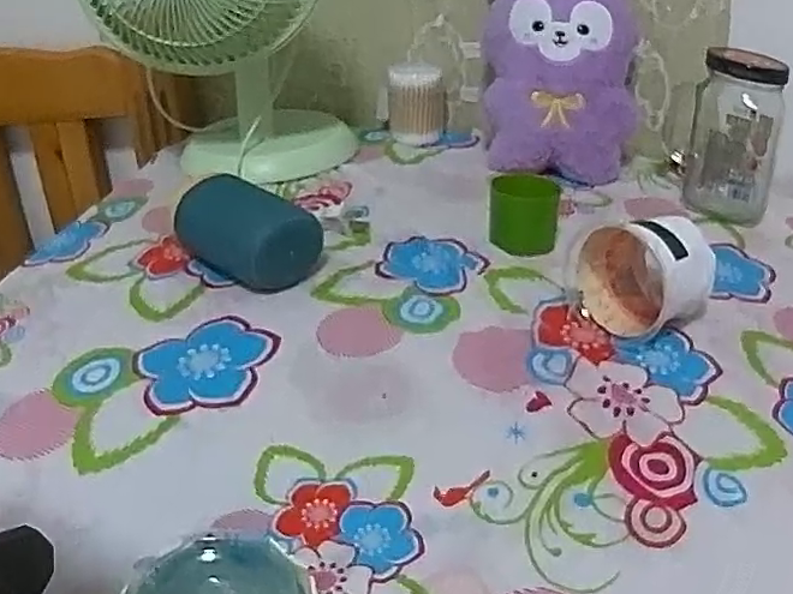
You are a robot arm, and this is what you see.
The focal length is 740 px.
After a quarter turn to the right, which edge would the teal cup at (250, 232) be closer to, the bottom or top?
top
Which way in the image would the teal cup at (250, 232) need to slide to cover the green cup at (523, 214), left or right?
right
